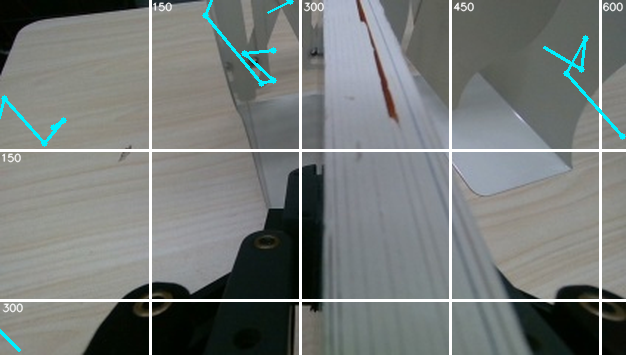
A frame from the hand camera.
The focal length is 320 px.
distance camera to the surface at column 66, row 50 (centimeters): 31.5
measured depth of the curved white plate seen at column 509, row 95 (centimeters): 27.8
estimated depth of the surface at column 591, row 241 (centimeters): 20.9
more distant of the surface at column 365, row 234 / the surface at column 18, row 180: surface at column 18, row 180
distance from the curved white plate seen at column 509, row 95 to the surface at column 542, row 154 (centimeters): 6.1
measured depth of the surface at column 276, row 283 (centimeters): 6.8
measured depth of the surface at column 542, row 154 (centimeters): 24.9
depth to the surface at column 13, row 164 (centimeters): 23.3
